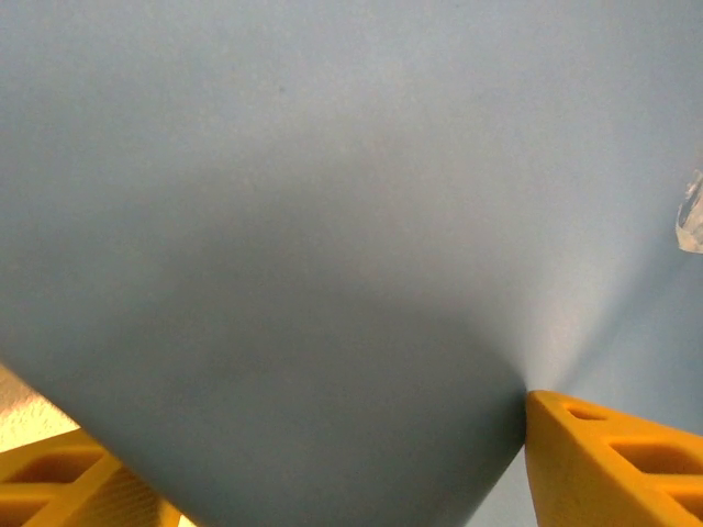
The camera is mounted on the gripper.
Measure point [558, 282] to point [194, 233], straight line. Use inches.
Roughly 3.1 in in a straight line.

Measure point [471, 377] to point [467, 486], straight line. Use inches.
Roughly 1.0 in in a straight line.

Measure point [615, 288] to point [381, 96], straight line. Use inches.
Roughly 3.1 in in a straight line.

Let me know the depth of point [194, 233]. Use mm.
62 mm.

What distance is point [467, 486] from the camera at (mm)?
Approximately 89 mm.

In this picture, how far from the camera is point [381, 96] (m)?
I'd estimate 0.073 m.

